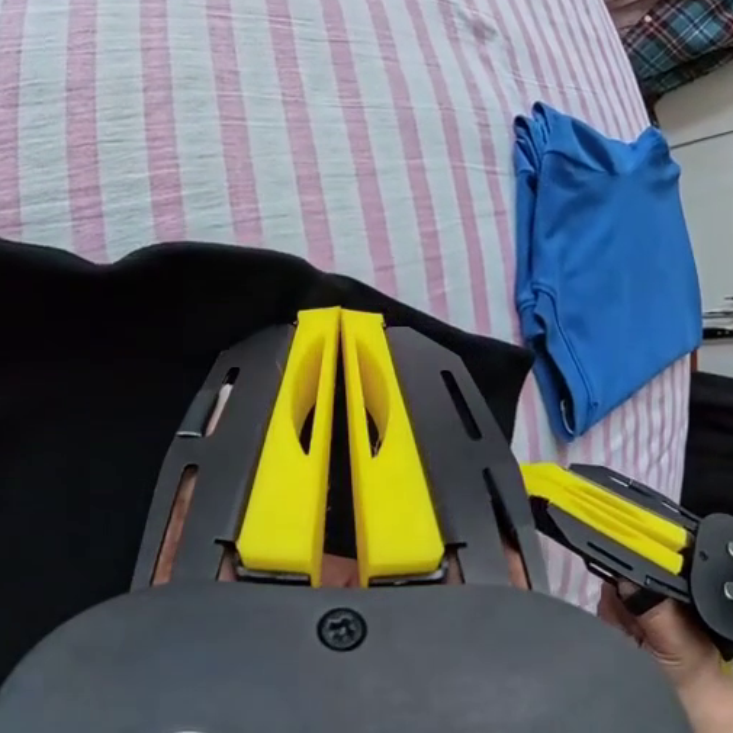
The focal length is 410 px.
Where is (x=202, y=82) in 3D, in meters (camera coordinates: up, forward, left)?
(0.127, 0.145, 0.073)

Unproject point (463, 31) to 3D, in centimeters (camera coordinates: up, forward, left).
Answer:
(24.2, 23.2, -7.9)

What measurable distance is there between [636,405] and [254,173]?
1.381ft

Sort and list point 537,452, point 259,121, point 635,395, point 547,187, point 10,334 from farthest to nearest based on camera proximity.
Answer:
point 635,395
point 537,452
point 547,187
point 259,121
point 10,334

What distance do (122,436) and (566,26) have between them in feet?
1.75

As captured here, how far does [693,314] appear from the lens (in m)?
0.42

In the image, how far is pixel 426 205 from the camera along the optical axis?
218 millimetres

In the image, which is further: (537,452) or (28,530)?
(537,452)

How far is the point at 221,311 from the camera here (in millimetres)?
152

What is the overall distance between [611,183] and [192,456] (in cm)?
36.7

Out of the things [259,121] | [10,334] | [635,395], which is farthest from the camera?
[635,395]

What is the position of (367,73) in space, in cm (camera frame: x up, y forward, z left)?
(16.4, 19.2, -0.4)

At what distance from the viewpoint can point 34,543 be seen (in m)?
0.13

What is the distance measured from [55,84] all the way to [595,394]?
0.38 metres

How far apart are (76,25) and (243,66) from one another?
8.4 centimetres

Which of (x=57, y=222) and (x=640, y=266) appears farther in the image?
(x=640, y=266)

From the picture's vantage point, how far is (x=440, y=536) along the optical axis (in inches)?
2.72

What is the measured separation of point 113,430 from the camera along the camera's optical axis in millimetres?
144

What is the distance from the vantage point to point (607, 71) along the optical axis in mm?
358

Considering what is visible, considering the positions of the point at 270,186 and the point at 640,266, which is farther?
the point at 640,266

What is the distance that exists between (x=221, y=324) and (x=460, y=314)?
140 millimetres

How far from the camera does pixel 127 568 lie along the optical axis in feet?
0.49

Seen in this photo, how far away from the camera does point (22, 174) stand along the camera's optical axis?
108mm
